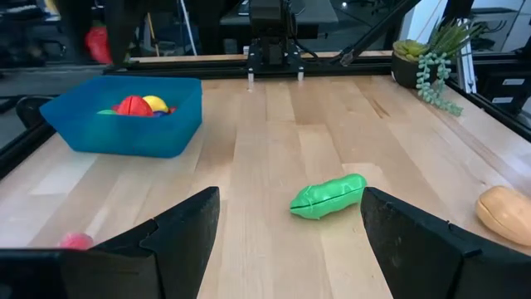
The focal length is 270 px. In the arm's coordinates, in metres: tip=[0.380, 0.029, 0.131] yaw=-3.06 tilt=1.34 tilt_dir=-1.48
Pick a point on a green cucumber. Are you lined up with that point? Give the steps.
Green cucumber: at (328, 197)
Spot straight below the gripper: below the image
Gap right in the image ≈ 0.047 m
Gap up in the image ≈ 0.116 m
Image right, in the arm's axes = (cos(yaw), sin(yaw)) = (cos(-3.06), sin(-3.06)) = (-0.997, -0.082)
Image up, in the arm's axes = (-sin(yaw), cos(yaw)) = (0.082, -0.997)
Move = gap right × image right + gap up × image up = 0.047 × (-0.997, -0.082) + 0.116 × (0.082, -0.997) = (-0.037, -0.120) m
Goal = tip + move = (0.380, 0.029) + (-0.037, -0.120) = (0.343, -0.091) m
Distance to move = √((-0.037)² + (-0.120)²) = 0.126 m
Lined up (within 0.02 m)? 0.126 ≥ 0.02, so no
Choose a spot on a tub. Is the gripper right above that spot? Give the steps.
Tub: at (124, 120)
Spot straight below the gripper: below the image
Gap right in the image ≈ -0.188 m
Gap up in the image ≈ 0.212 m
Image right, in the arm's axes = (cos(yaw), sin(yaw)) = (cos(-3.06), sin(-3.06)) = (-0.997, -0.082)
Image up, in the arm's axes = (-sin(yaw), cos(yaw)) = (0.082, -0.997)
Move = gap right × image right + gap up × image up = -0.188 × (-0.997, -0.082) + 0.212 × (0.082, -0.997) = (0.205, -0.196) m
Goal = tip + move = (0.380, 0.029) + (0.205, -0.196) = (0.585, -0.167) m
Distance to move = √(0.205² + (-0.196)²) = 0.284 m
Lined up (within 0.02 m)? 0.284 ≥ 0.02, so no
